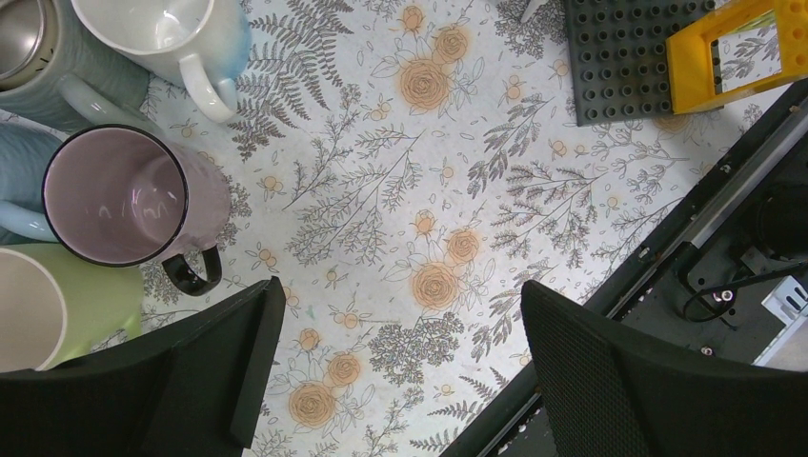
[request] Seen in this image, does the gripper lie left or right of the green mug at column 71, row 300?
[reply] Right
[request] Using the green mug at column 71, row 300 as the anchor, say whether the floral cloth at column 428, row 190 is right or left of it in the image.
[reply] Right
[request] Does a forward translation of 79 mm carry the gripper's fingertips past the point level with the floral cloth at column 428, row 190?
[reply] Nope
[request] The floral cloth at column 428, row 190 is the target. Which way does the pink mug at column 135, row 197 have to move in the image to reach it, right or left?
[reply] Right
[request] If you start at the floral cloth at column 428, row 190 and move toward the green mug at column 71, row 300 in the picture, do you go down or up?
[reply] Down
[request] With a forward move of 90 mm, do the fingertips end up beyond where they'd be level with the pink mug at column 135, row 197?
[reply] Nope
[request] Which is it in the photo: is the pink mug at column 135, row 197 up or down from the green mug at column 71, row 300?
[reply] Up
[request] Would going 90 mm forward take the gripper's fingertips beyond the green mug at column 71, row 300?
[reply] Yep
